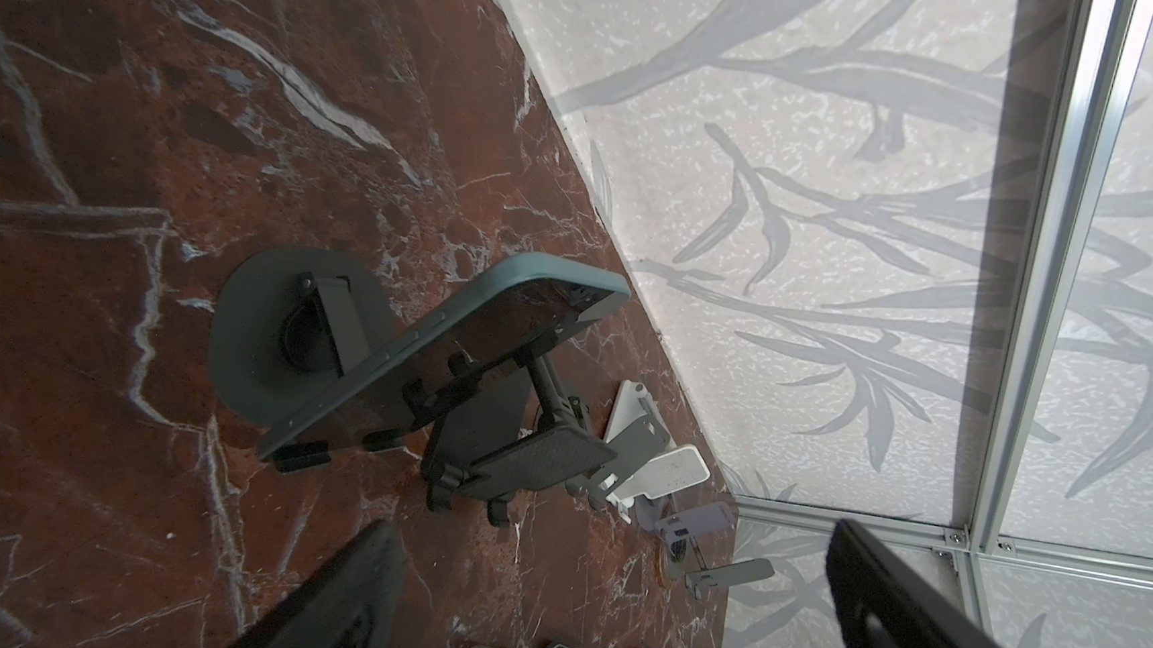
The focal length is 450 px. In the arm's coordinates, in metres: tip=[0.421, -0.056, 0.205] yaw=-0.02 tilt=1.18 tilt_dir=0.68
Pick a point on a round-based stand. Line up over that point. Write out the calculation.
Round-based stand: pixel (269, 341)
Spot straight below the gripper: (189, 464)
Offset right in the picture ≈ 0.022 m
Offset up in the picture ≈ 0.047 m
Picture right, in the arm's axes = (cos(yaw), sin(yaw)) = (cos(-0.02), sin(-0.02)) = (1.000, -0.020)
Picture up, in the arm's axes = (-sin(yaw), cos(yaw)) = (0.020, 1.000)
Move = offset right × picture right + offset up × picture up = 0.022 × (1.000, -0.020) + 0.047 × (0.020, 1.000) = (0.023, 0.047) m
Goal = tip + move = (0.421, -0.056) + (0.023, 0.047) = (0.444, -0.009) m
Length of the move = √(0.023² + 0.047²) = 0.052 m
Lined up to begin with (within 0.02 m)? 0.052 ≥ 0.02, so no
